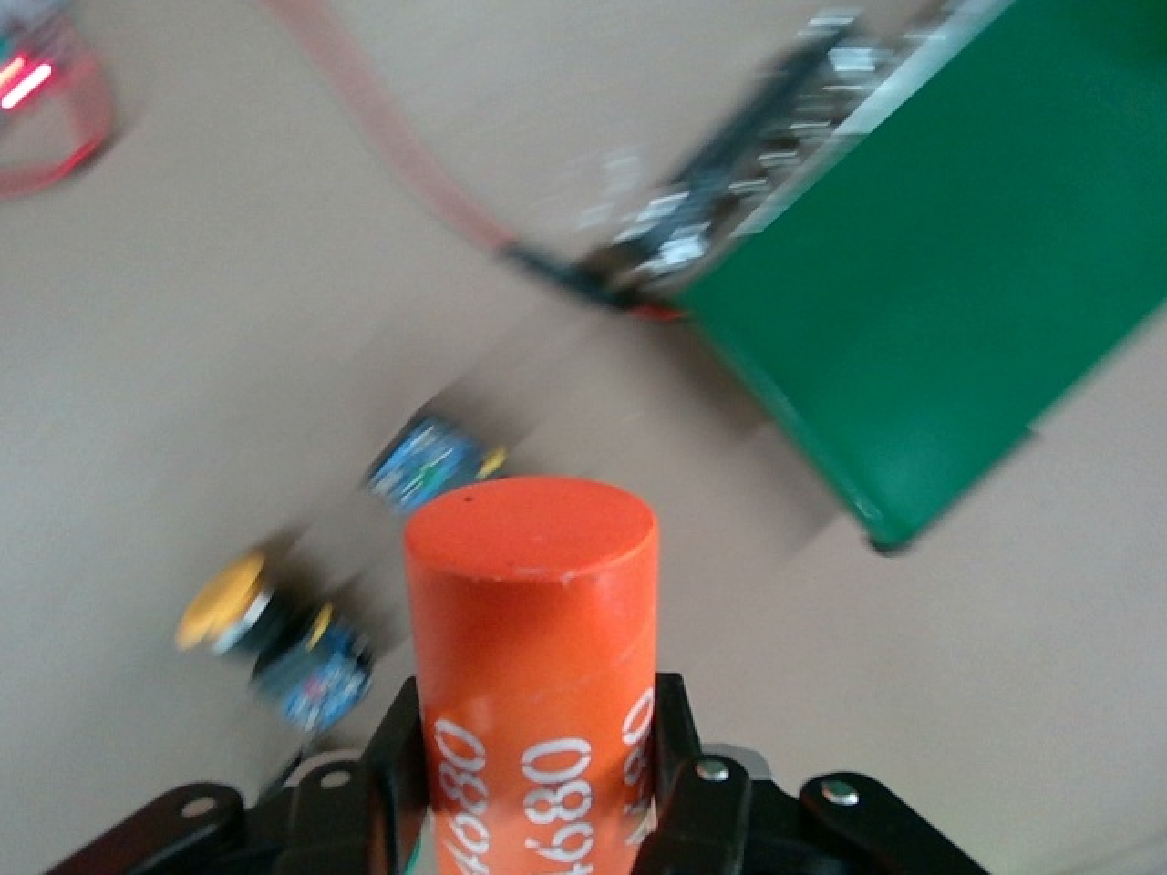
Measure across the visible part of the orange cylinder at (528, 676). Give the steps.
True size ≈ 4.2 cm
Opposite edges: (418, 676), (653, 676)
Size in pixels = 653 - 418 = 235 px
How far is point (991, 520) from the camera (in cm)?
39.5
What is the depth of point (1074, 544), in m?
0.41
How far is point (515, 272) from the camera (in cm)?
29.6
